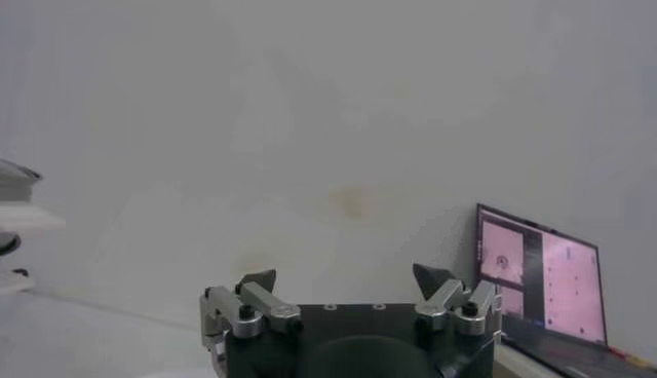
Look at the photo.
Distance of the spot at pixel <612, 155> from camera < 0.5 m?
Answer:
No.
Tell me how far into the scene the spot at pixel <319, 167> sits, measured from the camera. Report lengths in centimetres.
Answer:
69.8 cm.
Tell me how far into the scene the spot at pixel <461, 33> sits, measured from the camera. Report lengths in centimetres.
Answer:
79.2 cm.
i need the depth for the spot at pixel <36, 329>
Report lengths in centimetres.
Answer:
47.0 cm.
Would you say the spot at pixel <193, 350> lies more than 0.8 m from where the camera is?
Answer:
No.
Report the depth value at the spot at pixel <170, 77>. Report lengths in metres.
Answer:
0.657 m.
